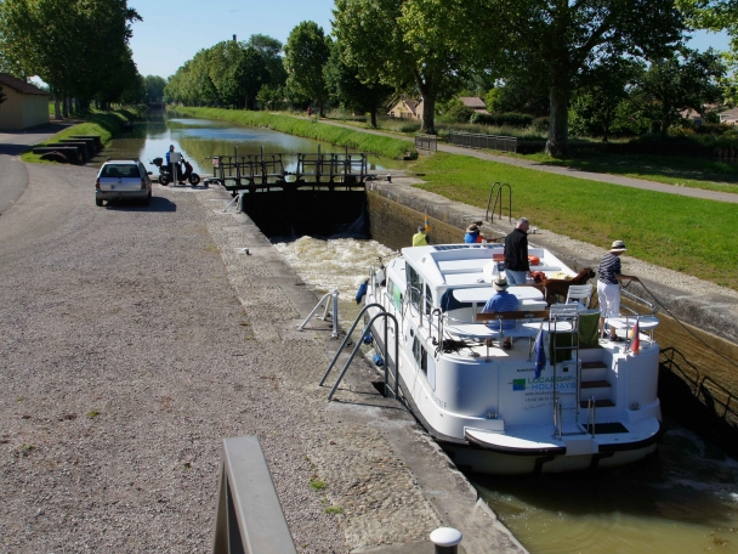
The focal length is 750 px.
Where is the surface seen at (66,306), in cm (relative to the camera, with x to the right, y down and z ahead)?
(-511, 50, 1273)

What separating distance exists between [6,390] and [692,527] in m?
8.24

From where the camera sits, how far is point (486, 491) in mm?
9424

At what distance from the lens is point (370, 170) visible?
34.2m

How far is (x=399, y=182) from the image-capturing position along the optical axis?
30.2m

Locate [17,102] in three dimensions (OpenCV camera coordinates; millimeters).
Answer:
(-26151, -12972, 56151)

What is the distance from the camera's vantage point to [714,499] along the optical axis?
9317 millimetres

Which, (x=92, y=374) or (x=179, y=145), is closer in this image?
(x=92, y=374)

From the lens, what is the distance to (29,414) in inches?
328

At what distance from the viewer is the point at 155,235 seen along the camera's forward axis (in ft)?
63.4

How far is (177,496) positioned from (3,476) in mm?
1722

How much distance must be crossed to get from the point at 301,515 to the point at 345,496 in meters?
0.51

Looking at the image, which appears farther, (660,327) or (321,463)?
(660,327)

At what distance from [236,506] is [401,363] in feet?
31.9

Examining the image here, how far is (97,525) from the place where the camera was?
6193 mm

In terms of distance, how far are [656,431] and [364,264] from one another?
14.6 meters

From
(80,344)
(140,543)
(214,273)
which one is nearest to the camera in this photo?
(140,543)

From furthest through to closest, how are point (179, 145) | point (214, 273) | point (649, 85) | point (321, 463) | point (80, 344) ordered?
1. point (179, 145)
2. point (649, 85)
3. point (214, 273)
4. point (80, 344)
5. point (321, 463)

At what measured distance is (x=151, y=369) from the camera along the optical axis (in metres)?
9.84

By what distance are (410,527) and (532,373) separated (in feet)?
11.0

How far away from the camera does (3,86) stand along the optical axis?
54.0 m

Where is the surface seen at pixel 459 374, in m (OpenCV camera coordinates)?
(1.10, 1.19, 9.07)

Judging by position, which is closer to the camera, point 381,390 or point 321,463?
point 321,463
